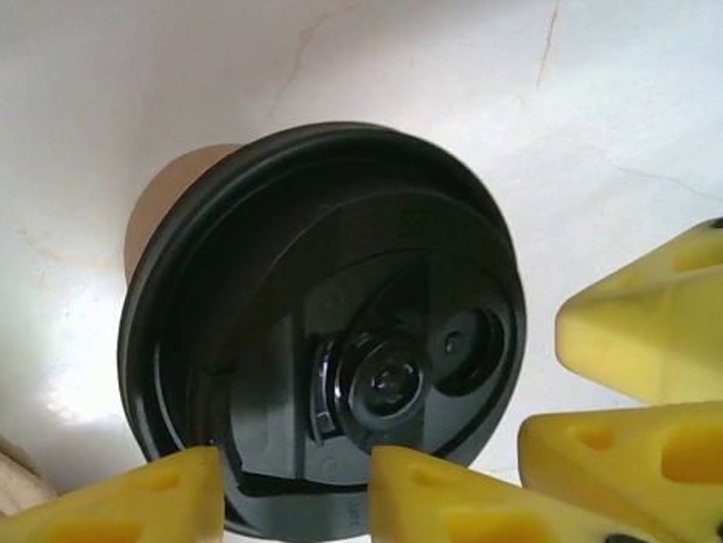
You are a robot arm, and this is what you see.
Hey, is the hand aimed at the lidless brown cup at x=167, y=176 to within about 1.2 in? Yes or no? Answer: No
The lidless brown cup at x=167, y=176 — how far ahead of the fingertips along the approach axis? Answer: 11.1 cm
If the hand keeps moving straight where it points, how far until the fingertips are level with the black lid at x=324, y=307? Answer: 2.0 cm
